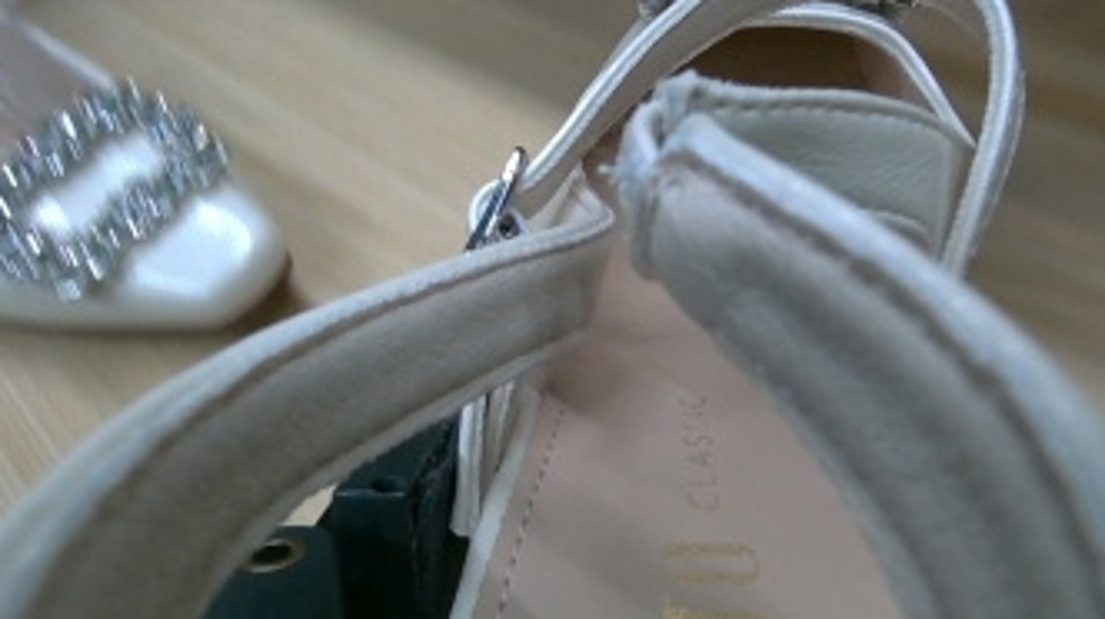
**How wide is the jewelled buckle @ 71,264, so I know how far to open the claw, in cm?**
5.7 centimeters

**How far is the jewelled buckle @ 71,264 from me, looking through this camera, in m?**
0.172 meters

